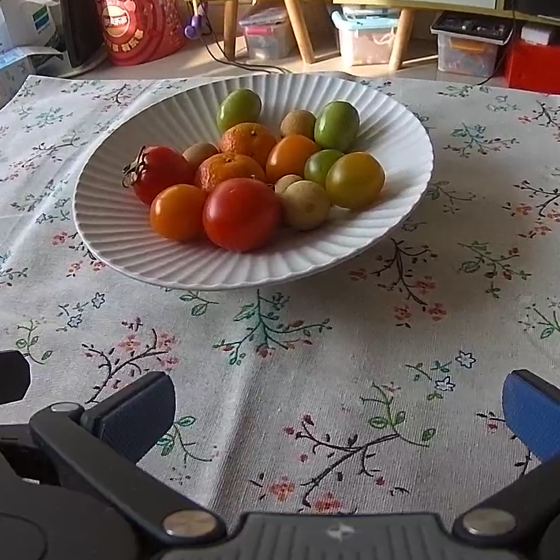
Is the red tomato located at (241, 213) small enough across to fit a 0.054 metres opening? Yes.
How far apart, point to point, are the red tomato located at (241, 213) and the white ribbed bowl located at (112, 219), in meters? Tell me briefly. roughly 0.079 metres
